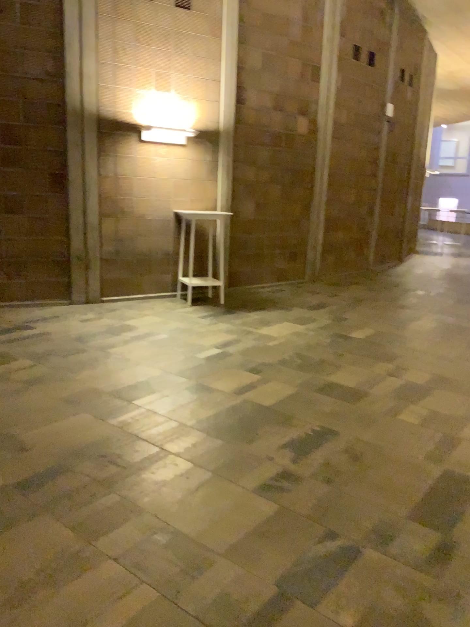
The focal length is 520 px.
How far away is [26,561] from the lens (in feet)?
6.68

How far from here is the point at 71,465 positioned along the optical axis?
2.71 meters

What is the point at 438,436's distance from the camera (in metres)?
3.24

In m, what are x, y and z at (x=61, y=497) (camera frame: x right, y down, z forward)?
(-0.81, 0.89, 2.44)

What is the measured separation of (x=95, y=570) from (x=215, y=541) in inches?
19.4

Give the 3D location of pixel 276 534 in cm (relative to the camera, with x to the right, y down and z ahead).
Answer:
(18, 98, 225)

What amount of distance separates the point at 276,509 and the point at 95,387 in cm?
185

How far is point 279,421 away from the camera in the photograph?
3.36 m

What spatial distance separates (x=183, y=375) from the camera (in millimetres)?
4125

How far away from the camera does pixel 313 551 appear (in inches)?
84.6

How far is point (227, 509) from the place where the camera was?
2.42 metres

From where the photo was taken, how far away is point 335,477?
8.91ft

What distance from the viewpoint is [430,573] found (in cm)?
206

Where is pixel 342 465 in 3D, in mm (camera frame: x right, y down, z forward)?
(592, 864, 2838)

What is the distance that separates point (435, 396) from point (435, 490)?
52.3 inches

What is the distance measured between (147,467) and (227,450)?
478 mm

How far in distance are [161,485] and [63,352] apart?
2255mm
